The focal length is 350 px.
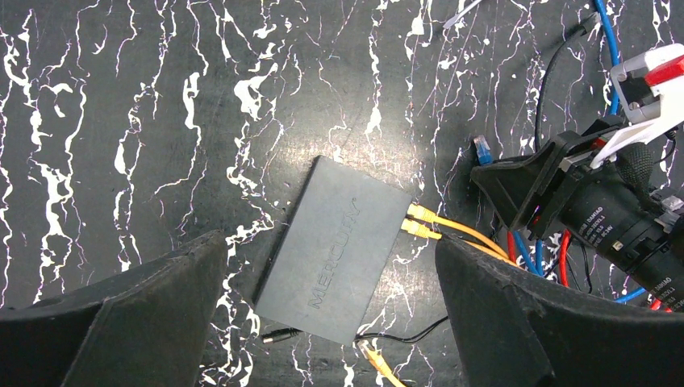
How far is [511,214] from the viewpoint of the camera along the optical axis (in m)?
0.321

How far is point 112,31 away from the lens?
12.17 inches

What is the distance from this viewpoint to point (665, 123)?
0.224 metres

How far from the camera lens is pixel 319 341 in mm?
353

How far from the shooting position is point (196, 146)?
1.068ft

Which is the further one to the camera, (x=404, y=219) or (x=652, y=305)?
(x=652, y=305)

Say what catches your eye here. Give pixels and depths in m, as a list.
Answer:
- switch [339, 238]: 0.327 m

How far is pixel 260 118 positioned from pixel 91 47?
0.520 ft

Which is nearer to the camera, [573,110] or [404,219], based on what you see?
[404,219]

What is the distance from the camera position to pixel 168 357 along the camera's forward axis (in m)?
0.099

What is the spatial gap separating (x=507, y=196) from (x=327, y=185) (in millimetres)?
167

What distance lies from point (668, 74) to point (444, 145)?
7.30 inches

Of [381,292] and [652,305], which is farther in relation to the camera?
[652,305]

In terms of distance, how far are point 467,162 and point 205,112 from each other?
272 millimetres

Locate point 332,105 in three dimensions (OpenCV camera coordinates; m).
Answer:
(-0.003, -0.091, 0.347)

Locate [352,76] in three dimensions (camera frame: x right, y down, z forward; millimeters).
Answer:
(16, -120, 350)

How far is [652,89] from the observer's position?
0.692 ft

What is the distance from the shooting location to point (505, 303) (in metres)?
0.090
